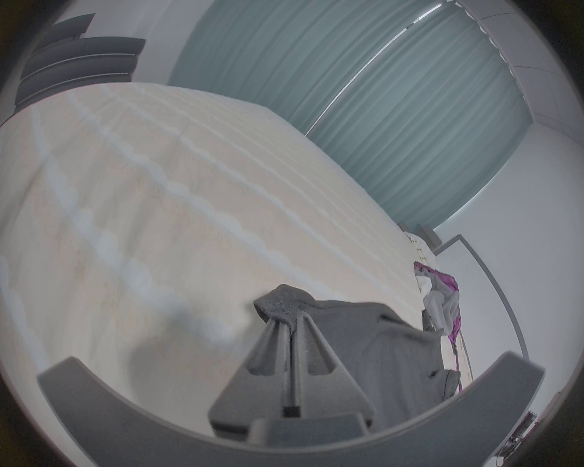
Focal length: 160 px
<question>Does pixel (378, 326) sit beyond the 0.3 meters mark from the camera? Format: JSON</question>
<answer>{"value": false}</answer>
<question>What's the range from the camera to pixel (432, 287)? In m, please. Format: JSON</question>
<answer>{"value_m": 0.466}</answer>
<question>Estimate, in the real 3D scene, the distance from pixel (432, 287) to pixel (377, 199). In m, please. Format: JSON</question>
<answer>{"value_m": 1.167}</answer>
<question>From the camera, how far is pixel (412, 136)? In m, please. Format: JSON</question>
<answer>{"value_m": 1.023}</answer>
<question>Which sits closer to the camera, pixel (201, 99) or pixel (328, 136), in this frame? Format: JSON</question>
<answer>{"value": "pixel (201, 99)"}</answer>
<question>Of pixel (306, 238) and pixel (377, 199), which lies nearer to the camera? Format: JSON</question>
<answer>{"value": "pixel (306, 238)"}</answer>
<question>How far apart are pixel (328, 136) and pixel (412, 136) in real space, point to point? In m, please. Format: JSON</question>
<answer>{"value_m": 0.748}</answer>
